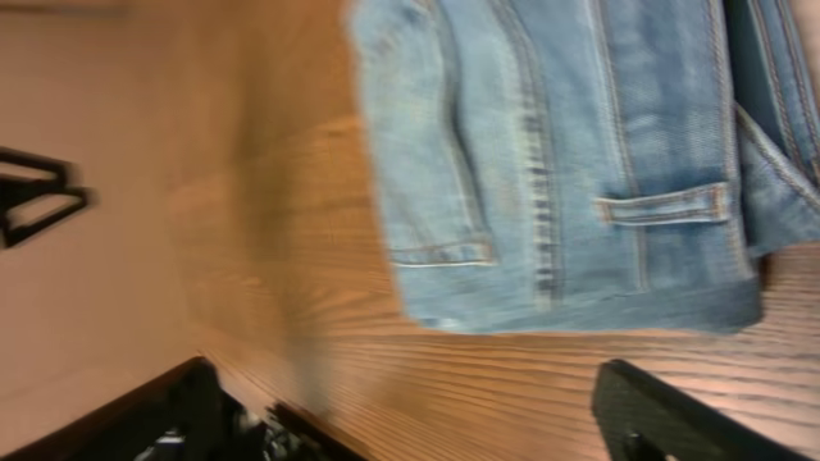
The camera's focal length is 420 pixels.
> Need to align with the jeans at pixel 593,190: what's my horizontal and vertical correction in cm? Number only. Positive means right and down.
7.9, -1.3
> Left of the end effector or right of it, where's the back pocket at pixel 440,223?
right
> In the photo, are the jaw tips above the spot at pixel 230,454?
yes
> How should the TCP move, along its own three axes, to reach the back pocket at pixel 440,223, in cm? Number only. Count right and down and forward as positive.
1.8, 2.3, 14.1
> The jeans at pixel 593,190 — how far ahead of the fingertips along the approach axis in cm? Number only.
9.6
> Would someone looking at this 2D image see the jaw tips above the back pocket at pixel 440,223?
no
